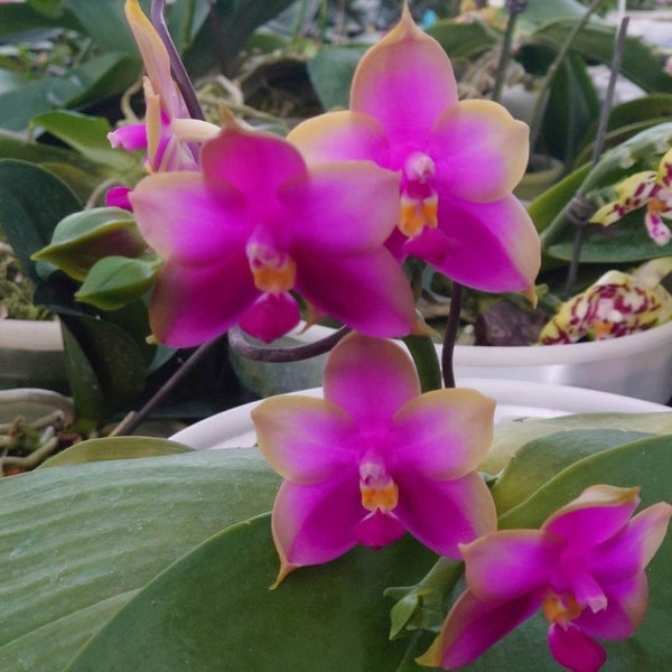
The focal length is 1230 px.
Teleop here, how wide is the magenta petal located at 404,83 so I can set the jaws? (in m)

About 0.023 m.

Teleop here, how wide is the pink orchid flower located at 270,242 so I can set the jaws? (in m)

About 0.054 m.

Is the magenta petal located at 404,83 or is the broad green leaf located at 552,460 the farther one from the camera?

The broad green leaf.

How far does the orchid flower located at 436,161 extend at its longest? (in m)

About 0.065 m.

